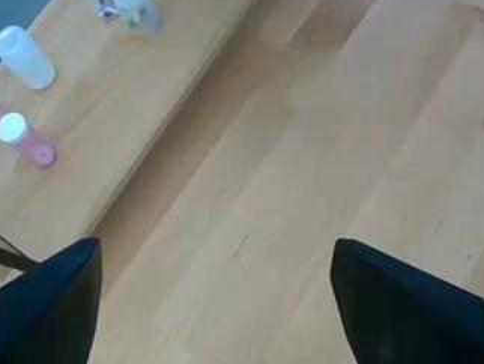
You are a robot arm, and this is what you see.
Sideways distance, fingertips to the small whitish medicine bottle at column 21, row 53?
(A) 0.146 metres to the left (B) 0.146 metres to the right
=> (A)
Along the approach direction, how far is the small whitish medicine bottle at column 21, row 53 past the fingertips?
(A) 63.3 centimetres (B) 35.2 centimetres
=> (B)
